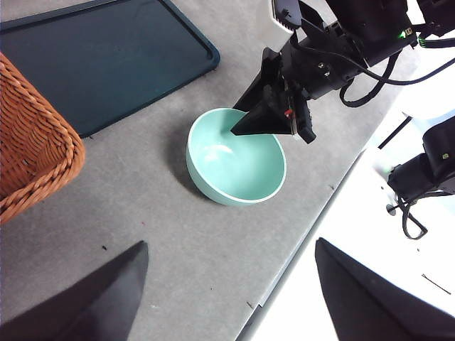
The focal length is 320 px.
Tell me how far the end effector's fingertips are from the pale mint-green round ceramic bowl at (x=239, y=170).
Roughly 0.282 meters
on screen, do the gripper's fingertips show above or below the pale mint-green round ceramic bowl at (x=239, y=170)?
Below
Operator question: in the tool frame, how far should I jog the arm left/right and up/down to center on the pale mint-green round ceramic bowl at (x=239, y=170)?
0.007 meters to the right; 0.070 meters down
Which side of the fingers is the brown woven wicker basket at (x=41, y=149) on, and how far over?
0.170 meters to the left
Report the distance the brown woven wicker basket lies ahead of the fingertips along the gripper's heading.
Roughly 0.171 meters
